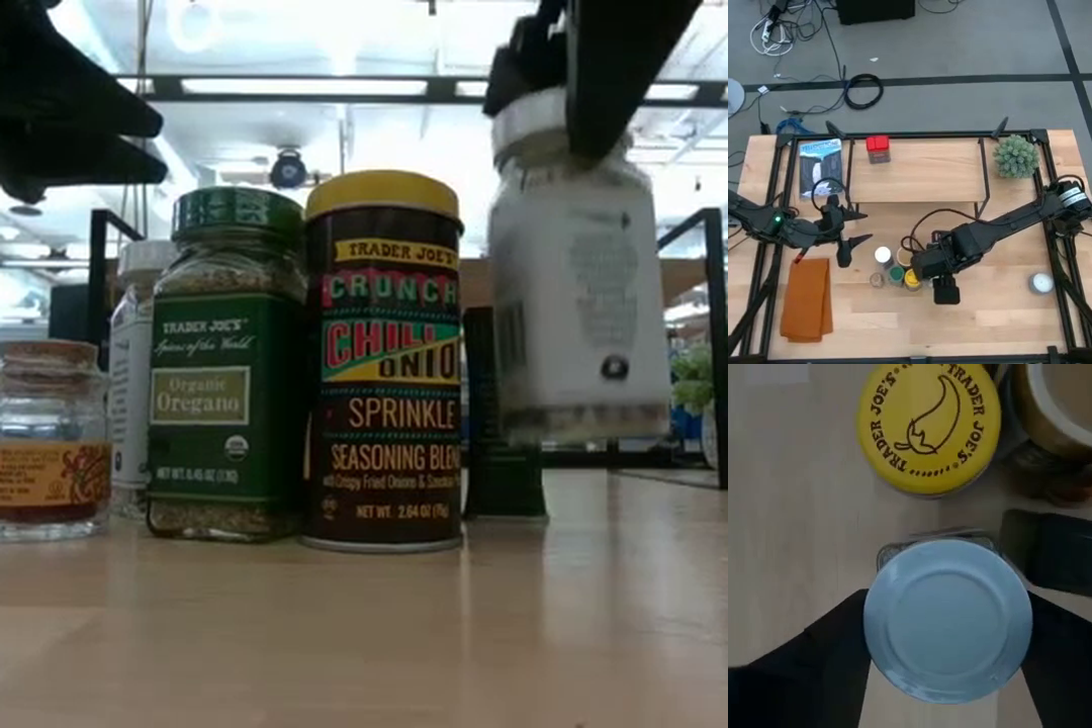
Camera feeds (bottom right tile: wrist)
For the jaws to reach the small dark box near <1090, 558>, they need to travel 6.3 cm right, 0.4 cm up and 2.8 cm forward.
